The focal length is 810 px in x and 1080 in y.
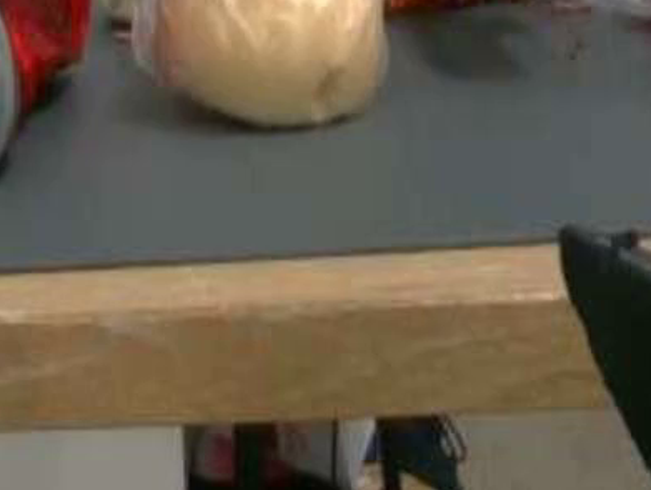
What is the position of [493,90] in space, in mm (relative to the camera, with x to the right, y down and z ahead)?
(58, -42, 312)

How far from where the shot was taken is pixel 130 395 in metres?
0.174

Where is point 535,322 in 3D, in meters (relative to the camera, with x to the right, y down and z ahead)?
(0.042, 0.012, 0.182)

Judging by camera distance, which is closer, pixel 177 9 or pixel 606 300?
pixel 606 300

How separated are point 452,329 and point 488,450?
146.1cm

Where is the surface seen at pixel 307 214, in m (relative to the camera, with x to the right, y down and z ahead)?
(-0.005, -0.006, 0.212)

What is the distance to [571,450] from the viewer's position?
5.302ft

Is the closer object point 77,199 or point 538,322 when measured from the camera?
point 538,322

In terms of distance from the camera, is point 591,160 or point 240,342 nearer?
point 240,342

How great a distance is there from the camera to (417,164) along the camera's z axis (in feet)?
0.802

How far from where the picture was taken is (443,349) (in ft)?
0.594

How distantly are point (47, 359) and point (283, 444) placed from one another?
116.2 cm

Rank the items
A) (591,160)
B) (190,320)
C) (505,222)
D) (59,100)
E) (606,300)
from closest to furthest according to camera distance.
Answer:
(606,300), (190,320), (505,222), (591,160), (59,100)

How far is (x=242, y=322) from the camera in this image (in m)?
0.174

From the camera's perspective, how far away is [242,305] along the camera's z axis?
0.174 metres

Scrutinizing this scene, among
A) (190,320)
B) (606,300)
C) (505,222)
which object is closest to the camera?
(606,300)

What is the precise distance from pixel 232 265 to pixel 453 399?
2.07 inches

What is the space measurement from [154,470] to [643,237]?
2.780 feet

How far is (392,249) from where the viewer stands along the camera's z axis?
0.197 meters

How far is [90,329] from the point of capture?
169mm

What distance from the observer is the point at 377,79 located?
289 millimetres

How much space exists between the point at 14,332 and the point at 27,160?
90 mm

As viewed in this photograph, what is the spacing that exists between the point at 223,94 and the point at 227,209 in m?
0.059
